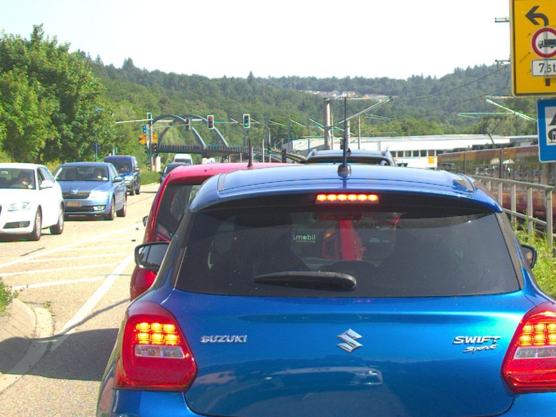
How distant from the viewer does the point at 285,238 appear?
5.39 m

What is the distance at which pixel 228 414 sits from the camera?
17.3 ft

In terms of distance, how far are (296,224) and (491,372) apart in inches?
32.7

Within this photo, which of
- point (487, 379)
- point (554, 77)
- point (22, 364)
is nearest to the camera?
point (487, 379)

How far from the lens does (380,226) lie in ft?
17.7

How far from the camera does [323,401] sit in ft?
17.2

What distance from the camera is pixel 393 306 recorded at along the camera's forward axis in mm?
5295

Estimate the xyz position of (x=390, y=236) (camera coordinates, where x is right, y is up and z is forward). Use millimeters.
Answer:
(380, -94, 5460)

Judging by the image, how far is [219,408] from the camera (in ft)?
17.4

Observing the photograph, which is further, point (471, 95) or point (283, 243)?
point (471, 95)

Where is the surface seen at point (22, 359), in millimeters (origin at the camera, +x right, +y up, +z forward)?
(-1879, -1101, 11956)

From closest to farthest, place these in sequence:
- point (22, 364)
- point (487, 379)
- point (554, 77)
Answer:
point (487, 379) < point (22, 364) < point (554, 77)

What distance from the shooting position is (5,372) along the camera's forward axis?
1122cm

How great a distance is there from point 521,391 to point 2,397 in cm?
547

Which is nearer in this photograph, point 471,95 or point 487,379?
point 487,379

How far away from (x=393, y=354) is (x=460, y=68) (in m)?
14.2

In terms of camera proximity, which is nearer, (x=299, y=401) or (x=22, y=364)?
(x=299, y=401)

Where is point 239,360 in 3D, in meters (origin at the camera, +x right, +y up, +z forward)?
(-0.13, -0.49, 5.30)

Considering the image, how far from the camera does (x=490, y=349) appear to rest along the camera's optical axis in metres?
5.30

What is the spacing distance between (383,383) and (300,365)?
10.8 inches

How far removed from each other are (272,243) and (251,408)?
1.81 feet

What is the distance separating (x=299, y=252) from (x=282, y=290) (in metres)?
1.02

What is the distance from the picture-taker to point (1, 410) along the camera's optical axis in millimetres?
9733
